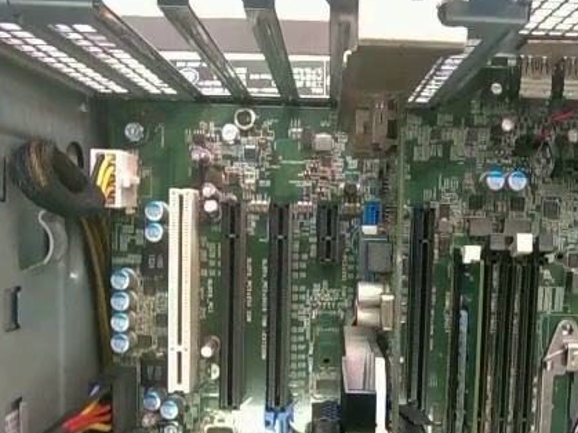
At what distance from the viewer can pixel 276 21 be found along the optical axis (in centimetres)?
14.2

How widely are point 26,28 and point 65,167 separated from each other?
6.0cm

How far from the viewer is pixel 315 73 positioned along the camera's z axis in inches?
7.73

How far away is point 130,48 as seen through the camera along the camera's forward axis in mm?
169

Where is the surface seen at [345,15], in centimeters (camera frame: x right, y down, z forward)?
(1.4, -4.9, 13.5)

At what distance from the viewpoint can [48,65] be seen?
191mm

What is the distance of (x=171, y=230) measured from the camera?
0.231 m

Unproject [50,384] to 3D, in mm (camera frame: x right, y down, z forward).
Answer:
(-90, 64, 209)

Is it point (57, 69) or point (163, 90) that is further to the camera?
point (163, 90)

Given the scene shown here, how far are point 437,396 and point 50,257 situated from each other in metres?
0.168

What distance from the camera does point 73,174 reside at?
0.207 meters

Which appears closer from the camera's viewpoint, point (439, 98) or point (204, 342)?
point (439, 98)

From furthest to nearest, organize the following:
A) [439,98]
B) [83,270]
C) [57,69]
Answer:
1. [83,270]
2. [439,98]
3. [57,69]

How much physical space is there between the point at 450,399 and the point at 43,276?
0.174 m

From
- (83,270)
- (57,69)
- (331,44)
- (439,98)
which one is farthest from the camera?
(83,270)

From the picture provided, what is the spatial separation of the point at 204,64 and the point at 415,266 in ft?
0.392

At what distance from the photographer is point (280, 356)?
238mm

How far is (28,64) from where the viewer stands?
7.36 inches

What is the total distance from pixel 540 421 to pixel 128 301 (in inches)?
7.44

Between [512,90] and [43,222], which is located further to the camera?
[512,90]

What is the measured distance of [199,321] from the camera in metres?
0.240

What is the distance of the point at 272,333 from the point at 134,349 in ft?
0.200

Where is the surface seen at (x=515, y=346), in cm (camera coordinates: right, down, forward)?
(10.1, 5.8, 23.0)
